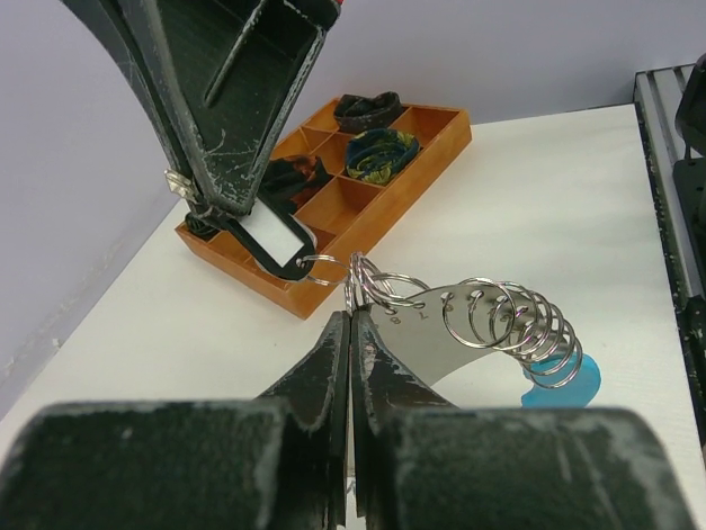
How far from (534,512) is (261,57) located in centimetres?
16.0

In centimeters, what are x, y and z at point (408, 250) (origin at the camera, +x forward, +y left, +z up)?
(50.2, -6.3, 1.7)

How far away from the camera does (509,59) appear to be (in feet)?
2.018

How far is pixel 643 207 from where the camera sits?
0.431 m

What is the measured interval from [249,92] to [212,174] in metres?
0.037

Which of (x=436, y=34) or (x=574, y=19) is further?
(x=436, y=34)

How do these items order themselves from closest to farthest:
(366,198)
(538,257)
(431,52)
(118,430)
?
(118,430) < (538,257) < (366,198) < (431,52)

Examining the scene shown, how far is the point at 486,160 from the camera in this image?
0.568m

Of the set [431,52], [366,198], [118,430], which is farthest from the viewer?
[431,52]

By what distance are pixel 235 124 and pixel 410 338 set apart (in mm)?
92

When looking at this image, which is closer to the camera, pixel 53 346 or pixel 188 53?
pixel 188 53

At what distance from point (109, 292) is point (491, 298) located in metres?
0.648

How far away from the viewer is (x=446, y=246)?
1.589 ft

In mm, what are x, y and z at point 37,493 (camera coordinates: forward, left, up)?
(30, 21, -16)

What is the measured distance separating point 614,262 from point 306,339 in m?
0.306

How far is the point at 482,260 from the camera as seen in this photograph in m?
0.454

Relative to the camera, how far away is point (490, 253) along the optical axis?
45.7 centimetres

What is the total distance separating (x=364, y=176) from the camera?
54.0 cm

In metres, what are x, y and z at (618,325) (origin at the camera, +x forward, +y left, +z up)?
(0.357, -0.219, -0.050)

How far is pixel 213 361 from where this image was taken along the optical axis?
48.3 cm

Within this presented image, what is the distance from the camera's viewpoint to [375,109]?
63.3 cm

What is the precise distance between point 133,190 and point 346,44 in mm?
421

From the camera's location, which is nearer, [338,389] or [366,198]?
[338,389]
